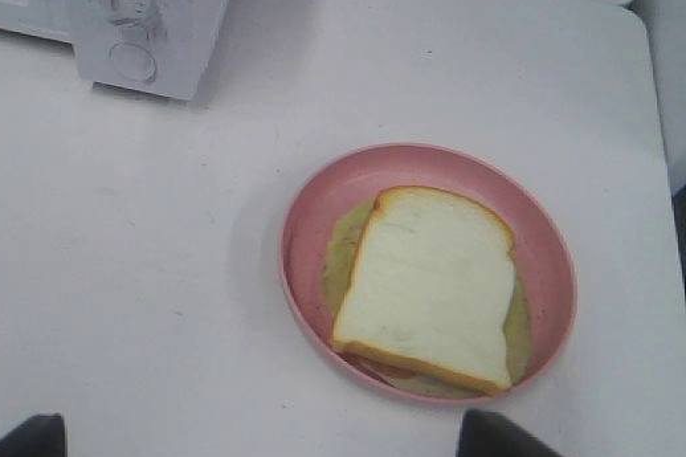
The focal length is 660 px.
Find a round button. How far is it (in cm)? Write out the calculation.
Pixel: (134, 62)
Endpoints: (108, 56), (156, 68)
Apparent span = √((156 − 108)² + (68 − 56)²) = 49 px
Actual span ≈ 3.6 cm
Depth = focal length × actual span ÷ apparent span = 660 × 3.6 ÷ 49 = 48.5 cm
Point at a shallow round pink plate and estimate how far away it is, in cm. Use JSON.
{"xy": [355, 178], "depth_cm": 50.9}
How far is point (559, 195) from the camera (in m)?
0.539
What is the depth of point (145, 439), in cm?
41.4
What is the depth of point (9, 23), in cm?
49.6
